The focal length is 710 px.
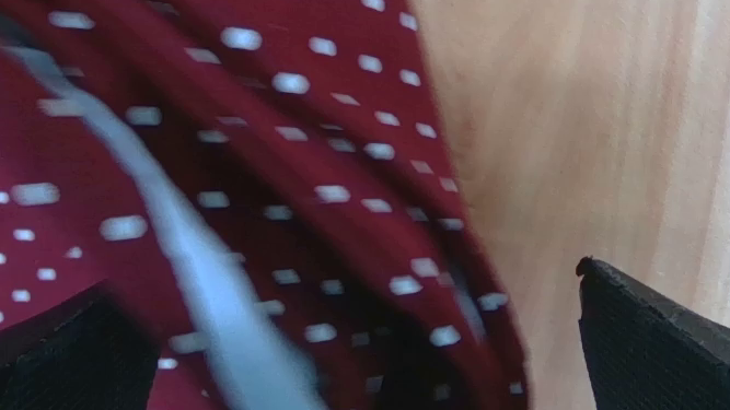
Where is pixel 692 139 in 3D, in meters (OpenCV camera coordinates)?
(0.070, -0.014, 0.150)

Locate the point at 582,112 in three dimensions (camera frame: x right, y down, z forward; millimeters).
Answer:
(48, -20, 155)

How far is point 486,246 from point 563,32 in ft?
0.175

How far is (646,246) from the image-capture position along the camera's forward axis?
0.160 meters

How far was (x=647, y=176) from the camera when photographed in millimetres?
155

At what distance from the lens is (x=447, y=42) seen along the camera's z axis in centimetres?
15.9

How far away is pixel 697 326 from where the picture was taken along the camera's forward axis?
0.107m

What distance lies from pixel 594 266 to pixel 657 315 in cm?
3.6

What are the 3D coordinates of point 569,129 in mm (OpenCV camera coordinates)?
(45, -17, 157)

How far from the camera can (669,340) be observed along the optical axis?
0.346 feet

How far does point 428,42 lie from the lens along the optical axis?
16.0cm

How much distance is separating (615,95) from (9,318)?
182 mm

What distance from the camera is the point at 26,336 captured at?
0.101 meters

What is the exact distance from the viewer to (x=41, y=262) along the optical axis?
207mm

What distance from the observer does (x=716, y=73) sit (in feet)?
0.473
